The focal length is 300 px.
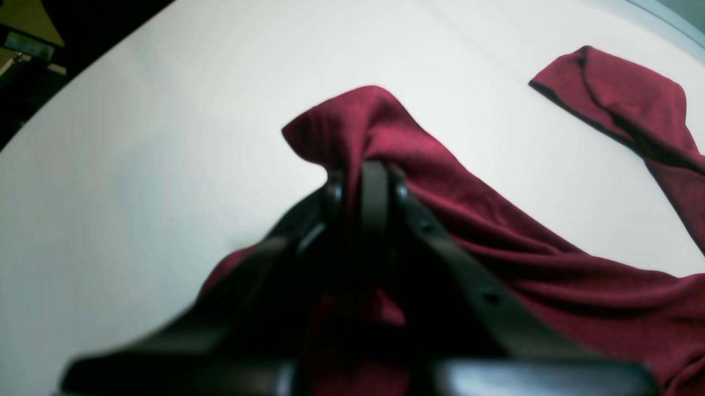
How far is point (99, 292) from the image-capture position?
0.514 ft

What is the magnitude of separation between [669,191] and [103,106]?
16.96 inches

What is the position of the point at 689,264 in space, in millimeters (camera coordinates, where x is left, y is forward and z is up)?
(-220, 194, -42)

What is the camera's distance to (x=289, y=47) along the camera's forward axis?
271 mm

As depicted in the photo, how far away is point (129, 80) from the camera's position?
0.23m

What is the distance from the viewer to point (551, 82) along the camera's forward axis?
27.3cm

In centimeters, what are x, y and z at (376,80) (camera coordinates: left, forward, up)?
(-1.5, 25.9, 10.5)

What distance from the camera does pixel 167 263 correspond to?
167 millimetres

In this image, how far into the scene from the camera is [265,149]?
0.21m

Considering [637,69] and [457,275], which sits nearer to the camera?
[457,275]

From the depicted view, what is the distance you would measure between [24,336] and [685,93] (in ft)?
1.76

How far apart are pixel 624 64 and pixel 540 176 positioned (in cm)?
17.9

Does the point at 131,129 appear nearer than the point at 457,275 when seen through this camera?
No

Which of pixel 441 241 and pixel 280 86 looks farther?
pixel 280 86

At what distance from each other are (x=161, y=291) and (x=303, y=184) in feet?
0.33

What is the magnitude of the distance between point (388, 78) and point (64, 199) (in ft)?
0.81

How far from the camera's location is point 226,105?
0.23m

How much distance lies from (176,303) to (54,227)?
0.09 metres

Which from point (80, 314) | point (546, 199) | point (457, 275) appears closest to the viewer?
point (457, 275)

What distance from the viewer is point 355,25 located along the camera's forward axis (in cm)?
29.6

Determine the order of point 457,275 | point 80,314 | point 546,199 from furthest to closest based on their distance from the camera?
1. point 546,199
2. point 80,314
3. point 457,275

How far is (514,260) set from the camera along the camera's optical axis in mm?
170

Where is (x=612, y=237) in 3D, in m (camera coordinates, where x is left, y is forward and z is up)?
(-0.171, 0.199, -0.025)
